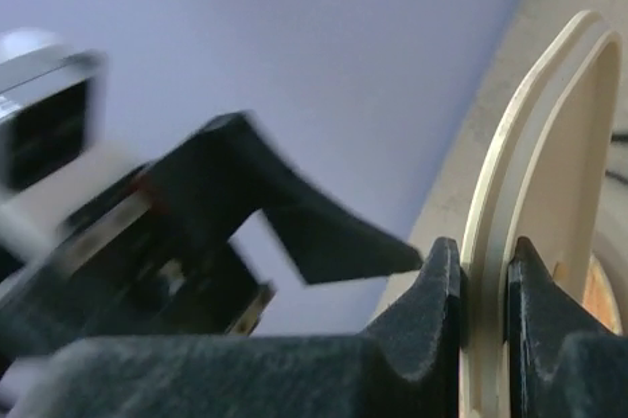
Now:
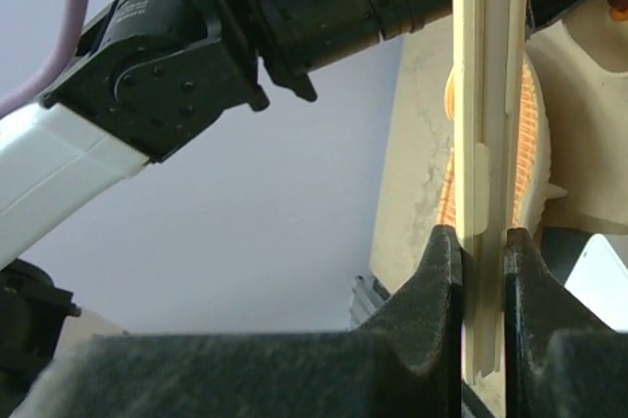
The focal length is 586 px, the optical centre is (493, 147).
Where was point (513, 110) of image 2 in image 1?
moved
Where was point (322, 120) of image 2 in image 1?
hidden
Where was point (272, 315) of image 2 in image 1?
hidden
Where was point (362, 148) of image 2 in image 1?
hidden
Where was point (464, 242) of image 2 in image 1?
on the gripper
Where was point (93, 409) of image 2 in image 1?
on the gripper
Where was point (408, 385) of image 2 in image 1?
on the gripper
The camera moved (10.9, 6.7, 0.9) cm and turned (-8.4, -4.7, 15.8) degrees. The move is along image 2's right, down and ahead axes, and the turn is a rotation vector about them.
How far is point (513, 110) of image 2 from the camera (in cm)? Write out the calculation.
Match in image 1: it moved, so can't triangulate
Depth: about 10.5 cm
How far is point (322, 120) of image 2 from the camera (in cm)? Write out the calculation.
Match in image 1: hidden, so can't triangulate
Depth: about 79.7 cm
